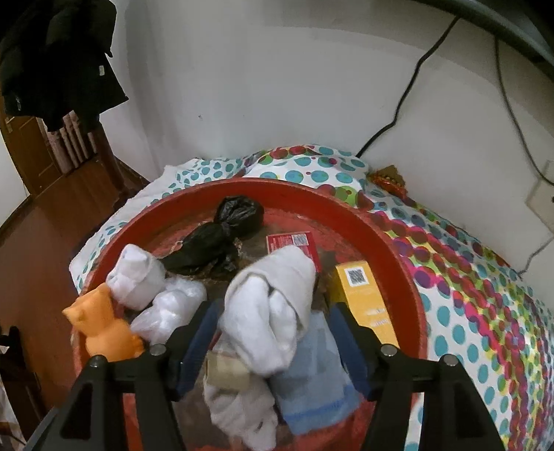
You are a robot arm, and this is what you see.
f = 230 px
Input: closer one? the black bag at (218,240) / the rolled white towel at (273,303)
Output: The rolled white towel
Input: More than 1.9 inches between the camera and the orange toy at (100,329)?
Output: Yes
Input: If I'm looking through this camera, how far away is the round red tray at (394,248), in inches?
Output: 8.2 inches
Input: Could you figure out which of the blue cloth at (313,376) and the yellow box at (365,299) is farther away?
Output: The yellow box
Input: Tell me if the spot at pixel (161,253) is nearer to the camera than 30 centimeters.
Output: Yes
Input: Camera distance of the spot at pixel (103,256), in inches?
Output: 7.2 inches
